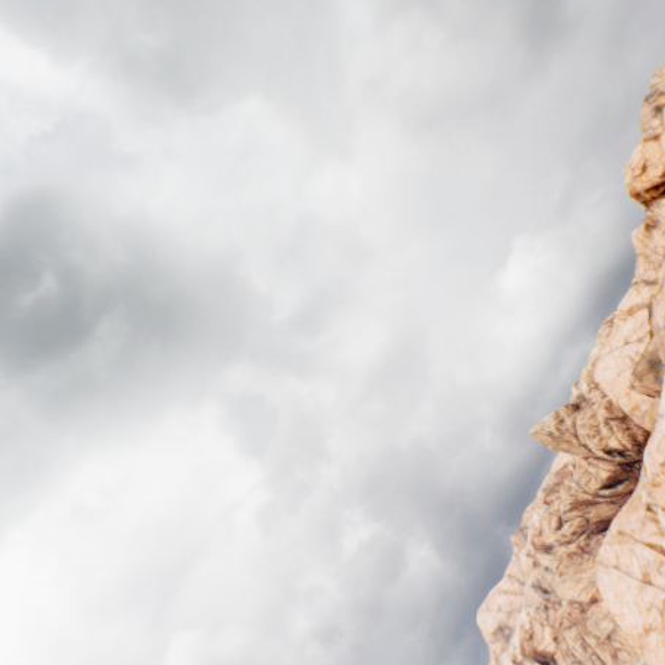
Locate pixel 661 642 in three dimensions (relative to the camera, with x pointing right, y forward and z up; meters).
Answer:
(28.57, 42.65, -27.08)

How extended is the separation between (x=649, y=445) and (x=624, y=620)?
18980 mm

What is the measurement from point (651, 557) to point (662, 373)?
17.3 metres

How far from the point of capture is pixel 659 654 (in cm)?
4265

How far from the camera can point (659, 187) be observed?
145ft

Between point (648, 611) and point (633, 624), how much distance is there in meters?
2.48

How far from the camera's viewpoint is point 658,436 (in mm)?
27998

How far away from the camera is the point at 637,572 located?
145ft

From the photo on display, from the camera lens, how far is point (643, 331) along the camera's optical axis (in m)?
49.6

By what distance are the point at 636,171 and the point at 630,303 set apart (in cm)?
1338

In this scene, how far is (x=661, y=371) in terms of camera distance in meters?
37.9

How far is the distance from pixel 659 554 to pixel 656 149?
3483 centimetres

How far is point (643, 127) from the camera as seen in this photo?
4722 centimetres

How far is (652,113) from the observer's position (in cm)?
4471

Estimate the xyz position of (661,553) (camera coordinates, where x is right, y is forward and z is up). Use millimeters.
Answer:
(27141, 40691, -18358)

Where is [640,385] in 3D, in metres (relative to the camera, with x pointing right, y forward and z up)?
(25.15, 40.40, -4.42)

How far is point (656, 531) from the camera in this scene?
40142 millimetres
